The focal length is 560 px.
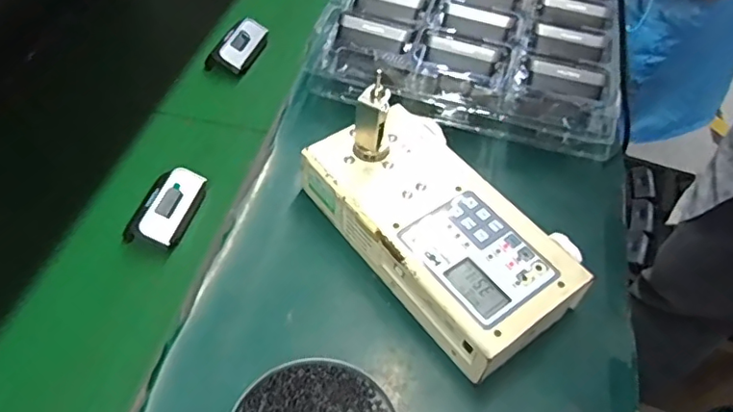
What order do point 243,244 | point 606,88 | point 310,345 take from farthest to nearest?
1. point 606,88
2. point 243,244
3. point 310,345

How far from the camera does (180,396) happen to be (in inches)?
15.39

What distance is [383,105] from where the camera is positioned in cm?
43.5

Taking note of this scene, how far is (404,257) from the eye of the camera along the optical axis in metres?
0.418

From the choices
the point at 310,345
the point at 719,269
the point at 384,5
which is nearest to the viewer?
the point at 310,345

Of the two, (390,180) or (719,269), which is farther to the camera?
(719,269)

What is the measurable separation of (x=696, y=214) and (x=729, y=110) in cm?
116.7

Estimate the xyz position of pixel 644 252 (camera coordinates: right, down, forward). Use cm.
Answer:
(48.7, 8.2, 98.8)

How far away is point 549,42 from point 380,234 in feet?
0.916

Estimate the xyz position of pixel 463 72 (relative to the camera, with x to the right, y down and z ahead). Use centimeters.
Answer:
(9.0, -12.4, 52.7)

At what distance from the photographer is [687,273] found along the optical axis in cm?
74.2

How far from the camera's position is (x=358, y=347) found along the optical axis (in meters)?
0.422

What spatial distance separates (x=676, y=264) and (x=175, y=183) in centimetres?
63.5

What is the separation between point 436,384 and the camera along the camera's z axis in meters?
0.409

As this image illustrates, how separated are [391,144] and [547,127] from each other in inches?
5.79

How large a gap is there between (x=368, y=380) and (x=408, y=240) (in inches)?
4.16

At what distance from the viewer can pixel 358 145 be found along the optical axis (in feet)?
1.533

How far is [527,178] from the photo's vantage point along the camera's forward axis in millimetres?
543

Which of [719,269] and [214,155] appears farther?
[719,269]

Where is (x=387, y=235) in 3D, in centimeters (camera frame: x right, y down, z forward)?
(1.6, 2.2, 42.8)

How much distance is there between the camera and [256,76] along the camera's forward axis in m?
0.619

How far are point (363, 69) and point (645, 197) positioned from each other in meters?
0.727

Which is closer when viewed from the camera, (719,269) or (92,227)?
(92,227)
